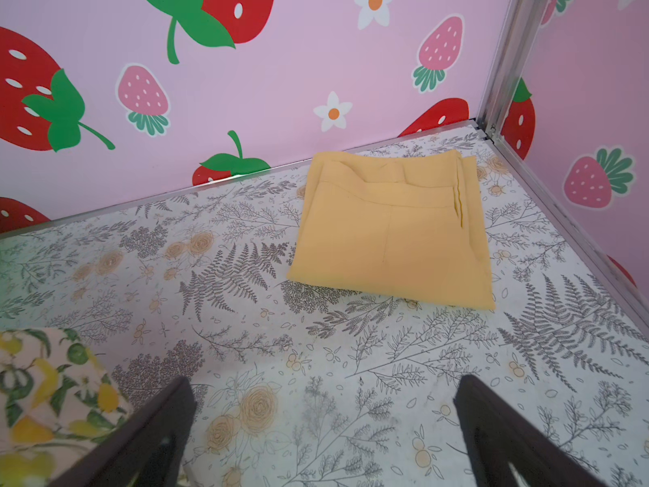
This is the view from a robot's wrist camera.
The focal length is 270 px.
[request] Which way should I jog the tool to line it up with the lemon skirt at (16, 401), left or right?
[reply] Left
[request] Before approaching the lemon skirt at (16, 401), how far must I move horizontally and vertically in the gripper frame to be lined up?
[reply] Left by 0.163 m; down by 0.047 m
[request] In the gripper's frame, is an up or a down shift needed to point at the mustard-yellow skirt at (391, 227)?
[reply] Down
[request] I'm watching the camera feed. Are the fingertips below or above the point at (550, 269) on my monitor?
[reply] Below
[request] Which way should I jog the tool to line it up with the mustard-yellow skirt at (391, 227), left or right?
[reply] Right
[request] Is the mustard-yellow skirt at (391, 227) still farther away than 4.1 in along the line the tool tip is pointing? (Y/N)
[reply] Y
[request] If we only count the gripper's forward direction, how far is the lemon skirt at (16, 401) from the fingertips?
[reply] 0.028 m
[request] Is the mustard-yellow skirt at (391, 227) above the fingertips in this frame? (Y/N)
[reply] Y
